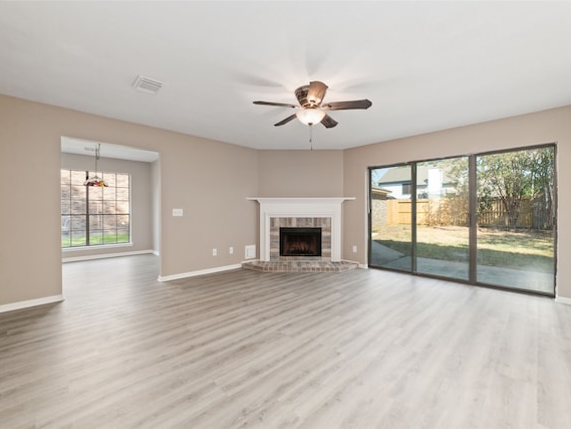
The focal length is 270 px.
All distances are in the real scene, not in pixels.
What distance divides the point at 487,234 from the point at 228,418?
453cm

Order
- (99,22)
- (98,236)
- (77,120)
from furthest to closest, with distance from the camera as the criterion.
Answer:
(98,236), (77,120), (99,22)

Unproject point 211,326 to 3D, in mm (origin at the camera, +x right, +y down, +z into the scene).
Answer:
(-773, 1160, 2805)

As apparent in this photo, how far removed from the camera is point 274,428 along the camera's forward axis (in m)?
1.49

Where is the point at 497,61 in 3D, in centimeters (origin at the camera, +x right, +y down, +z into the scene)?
(194, -140, 247)

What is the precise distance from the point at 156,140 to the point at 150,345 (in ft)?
10.8

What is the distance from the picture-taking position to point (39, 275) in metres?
3.44

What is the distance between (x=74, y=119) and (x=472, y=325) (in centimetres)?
549

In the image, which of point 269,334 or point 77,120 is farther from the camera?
point 77,120

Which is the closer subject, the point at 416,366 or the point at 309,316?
the point at 416,366

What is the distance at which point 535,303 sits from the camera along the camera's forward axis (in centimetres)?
350

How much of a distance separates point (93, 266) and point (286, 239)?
13.7ft

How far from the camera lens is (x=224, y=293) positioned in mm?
3891

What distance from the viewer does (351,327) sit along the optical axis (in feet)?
9.14

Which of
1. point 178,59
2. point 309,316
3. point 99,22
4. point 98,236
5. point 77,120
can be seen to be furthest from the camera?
point 98,236

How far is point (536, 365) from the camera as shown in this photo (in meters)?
2.12

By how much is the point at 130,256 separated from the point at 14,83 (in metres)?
5.03

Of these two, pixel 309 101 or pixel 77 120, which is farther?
pixel 77 120

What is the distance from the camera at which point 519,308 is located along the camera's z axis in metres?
3.32

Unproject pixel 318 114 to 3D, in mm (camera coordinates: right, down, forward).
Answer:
(346, -1046, 2811)

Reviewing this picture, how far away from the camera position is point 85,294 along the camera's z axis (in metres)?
3.85

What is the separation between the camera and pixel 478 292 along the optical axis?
3.96m

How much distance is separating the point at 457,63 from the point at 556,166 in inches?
97.0
